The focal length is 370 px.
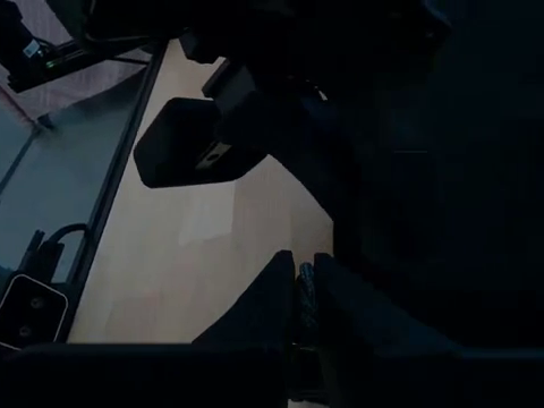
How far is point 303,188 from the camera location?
263 millimetres

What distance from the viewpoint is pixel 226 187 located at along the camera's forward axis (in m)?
0.290

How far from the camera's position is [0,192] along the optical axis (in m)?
2.123

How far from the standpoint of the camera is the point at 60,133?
2.354 metres

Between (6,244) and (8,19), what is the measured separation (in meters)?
1.630

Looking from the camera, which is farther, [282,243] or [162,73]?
[162,73]

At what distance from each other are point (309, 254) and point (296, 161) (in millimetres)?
107

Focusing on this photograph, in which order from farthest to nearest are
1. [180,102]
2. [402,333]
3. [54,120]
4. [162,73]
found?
[54,120] > [162,73] > [180,102] > [402,333]

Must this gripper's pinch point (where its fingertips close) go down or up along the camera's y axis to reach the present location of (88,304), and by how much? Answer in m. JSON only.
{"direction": "down", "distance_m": 0.053}

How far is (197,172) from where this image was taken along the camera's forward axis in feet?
0.606

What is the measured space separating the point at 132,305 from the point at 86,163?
200.5cm

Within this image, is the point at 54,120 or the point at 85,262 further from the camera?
the point at 54,120

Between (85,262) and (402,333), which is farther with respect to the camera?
(85,262)

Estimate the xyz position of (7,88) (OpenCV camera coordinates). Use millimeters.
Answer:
(-1687, -733, 2321)

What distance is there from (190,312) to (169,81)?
11.92 inches

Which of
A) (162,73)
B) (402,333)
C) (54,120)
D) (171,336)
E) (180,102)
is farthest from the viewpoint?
(54,120)

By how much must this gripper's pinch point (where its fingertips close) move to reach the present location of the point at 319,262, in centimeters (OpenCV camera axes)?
(0.3, -0.4, -1.2)

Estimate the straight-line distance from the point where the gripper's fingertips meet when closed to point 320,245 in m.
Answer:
0.122

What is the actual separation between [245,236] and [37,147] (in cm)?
256.9

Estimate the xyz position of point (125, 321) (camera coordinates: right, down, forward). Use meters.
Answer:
(-0.097, 0.078, 0.242)

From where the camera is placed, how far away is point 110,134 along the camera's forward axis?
2129 millimetres

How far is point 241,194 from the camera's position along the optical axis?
27.9cm

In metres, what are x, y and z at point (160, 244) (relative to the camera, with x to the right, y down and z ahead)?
(-0.083, 0.030, 0.275)

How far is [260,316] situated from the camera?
2.63 inches

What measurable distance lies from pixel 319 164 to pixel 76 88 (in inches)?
101.95

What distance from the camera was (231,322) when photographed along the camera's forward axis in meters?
0.065

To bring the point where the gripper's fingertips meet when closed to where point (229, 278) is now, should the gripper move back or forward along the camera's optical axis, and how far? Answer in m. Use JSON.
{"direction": "forward", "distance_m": 0.127}
